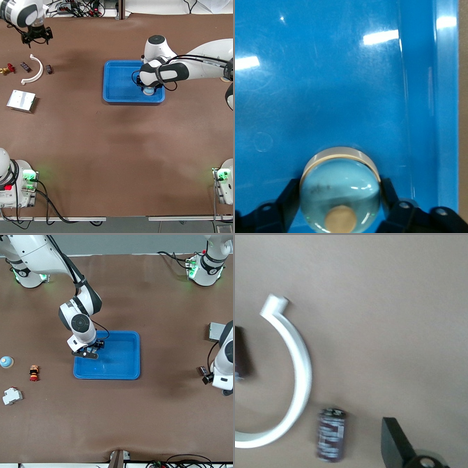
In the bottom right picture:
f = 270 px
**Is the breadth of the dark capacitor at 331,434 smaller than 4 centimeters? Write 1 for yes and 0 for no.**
1

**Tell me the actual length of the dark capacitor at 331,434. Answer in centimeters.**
5.2 centimeters.

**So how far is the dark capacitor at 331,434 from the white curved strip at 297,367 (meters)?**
0.074 meters.

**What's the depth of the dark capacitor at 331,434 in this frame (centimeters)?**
26.8 centimeters.

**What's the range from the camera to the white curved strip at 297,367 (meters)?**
0.276 meters.

